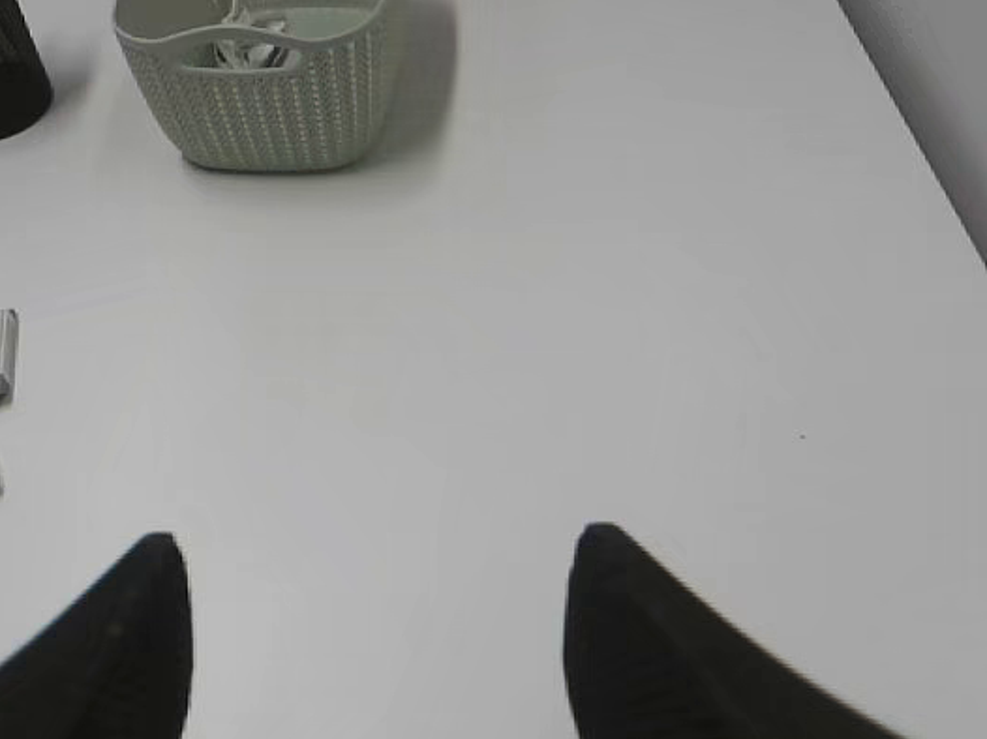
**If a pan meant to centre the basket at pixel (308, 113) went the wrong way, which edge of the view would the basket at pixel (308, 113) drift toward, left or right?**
left

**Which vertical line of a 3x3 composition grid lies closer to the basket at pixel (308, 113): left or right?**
left

